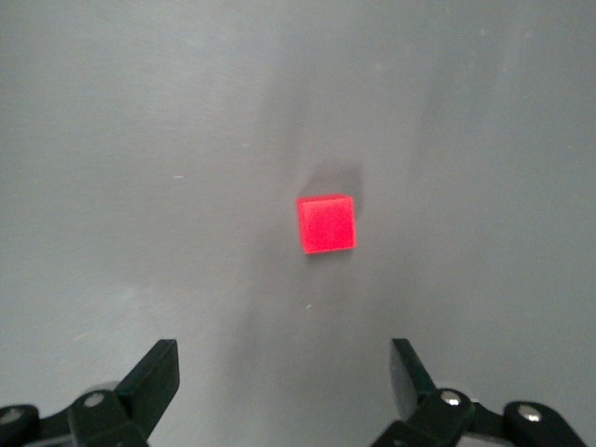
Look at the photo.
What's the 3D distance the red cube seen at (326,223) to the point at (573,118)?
0.222 m
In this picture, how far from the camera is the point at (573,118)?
0.285 m
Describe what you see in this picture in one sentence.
A small bright red cube rests on a plain grey surface, with the two black fingers of my open gripper at the bottom of the view.
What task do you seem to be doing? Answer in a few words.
Possibly picking up a cube.
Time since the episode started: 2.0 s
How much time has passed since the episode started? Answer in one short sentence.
2.0 seconds have passed since the episode started.
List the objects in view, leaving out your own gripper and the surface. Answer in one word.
Cube
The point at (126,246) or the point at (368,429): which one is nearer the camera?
the point at (126,246)
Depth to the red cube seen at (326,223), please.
0.239 m
